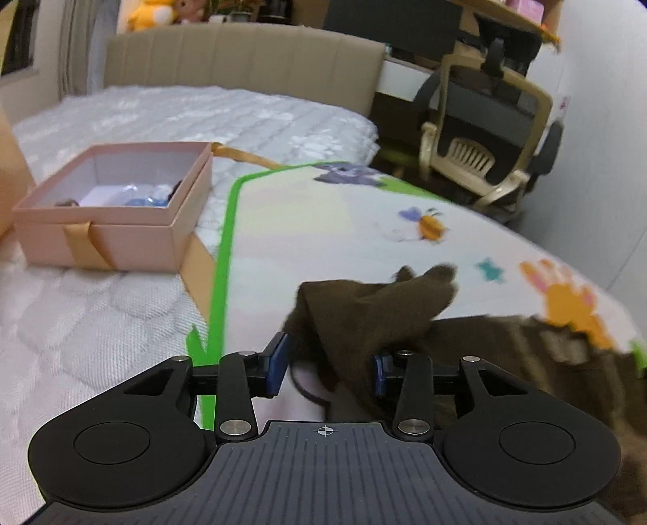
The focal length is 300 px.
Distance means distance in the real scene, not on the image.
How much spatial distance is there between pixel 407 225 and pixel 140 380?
35.0 cm

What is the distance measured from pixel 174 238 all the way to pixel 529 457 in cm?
26.7

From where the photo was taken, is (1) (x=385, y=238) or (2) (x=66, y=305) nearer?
(2) (x=66, y=305)

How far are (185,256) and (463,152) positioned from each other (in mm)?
1119

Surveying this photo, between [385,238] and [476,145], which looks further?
[476,145]

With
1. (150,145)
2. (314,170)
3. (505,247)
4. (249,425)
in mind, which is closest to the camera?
(249,425)

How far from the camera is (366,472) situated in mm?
46

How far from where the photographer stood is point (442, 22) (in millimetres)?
1111

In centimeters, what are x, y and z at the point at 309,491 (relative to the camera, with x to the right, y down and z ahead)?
(-0.3, 3.8, 4.1)

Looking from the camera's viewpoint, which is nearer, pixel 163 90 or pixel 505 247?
pixel 505 247

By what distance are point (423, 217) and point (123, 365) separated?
0.379 meters

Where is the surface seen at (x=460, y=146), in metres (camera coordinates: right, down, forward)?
(0.535, -0.477, 1.052)

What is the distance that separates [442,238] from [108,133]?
29.20 inches

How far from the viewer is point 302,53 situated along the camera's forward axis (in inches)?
40.01

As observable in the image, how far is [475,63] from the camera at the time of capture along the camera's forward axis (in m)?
0.786

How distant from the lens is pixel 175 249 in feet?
0.797

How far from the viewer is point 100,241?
0.212m

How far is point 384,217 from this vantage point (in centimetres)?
37.5

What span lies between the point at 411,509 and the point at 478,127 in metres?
1.360

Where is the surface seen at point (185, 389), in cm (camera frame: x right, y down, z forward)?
(-4.0, 3.5, 7.6)

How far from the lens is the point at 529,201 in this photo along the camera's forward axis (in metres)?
1.291

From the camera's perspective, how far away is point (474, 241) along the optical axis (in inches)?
15.40

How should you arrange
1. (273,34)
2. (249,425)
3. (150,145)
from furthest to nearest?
1. (273,34)
2. (150,145)
3. (249,425)
